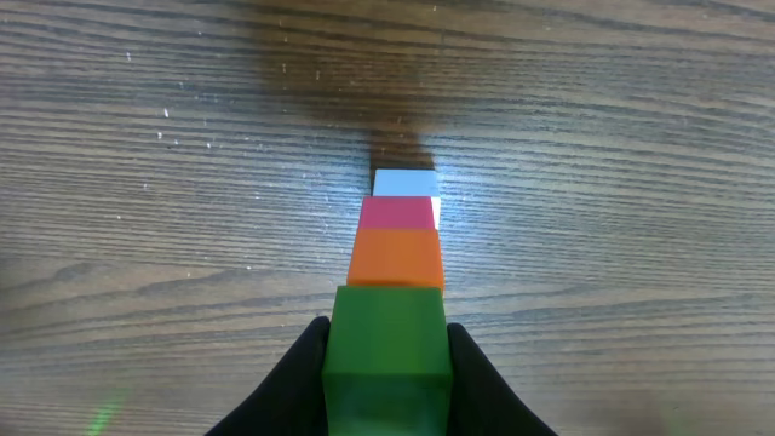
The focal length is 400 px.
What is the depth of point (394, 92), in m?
0.155
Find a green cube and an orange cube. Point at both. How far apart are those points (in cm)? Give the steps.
Green cube: at (389, 365), depth ≈ 7.5 cm
Orange cube: at (396, 253), depth ≈ 10.8 cm
Difference in the image plane ≈ 1.9 cm
Depth difference = 10.8 - 7.5 = 3.3 cm
Straight-line distance = sqrt(difference in the image plane^2 + depth difference^2) = sqrt(1.9^2 + 3.3^2) = 3.8 cm
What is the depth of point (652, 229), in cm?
18.3
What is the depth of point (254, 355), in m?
0.234
